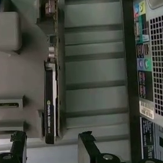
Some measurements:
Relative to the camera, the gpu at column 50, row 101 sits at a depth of 0.25m.
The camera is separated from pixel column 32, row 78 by 0.32m.
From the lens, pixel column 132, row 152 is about 0.34m away.
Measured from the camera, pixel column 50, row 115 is 0.25m away.
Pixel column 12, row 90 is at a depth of 0.31m.
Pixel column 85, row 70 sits 0.33m from the camera.
